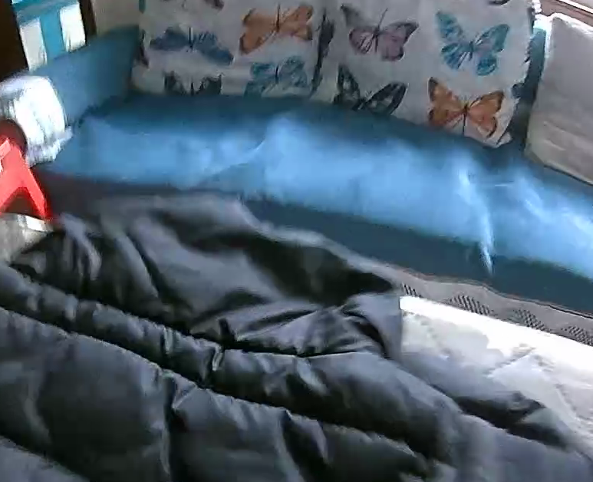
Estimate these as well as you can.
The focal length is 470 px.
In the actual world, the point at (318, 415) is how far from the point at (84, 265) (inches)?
They're about 5.2 inches apart.
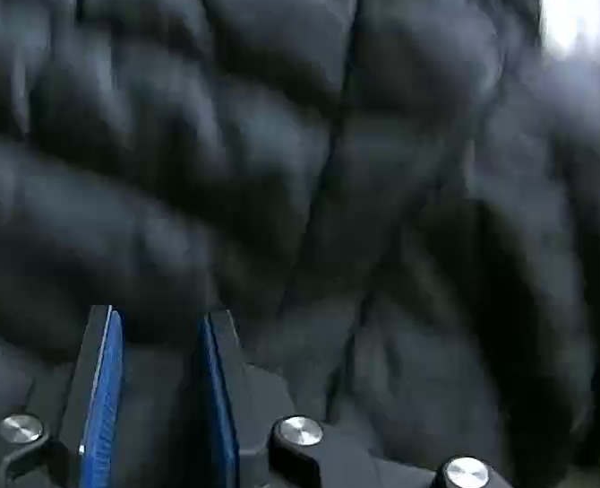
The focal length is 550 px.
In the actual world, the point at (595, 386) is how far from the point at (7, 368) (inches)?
They're about 5.9 inches apart.
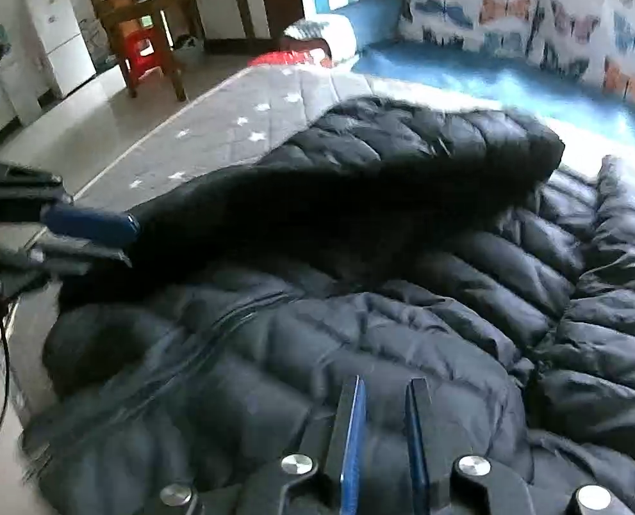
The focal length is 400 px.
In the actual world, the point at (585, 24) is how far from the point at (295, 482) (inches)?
They're about 75.5 inches apart.
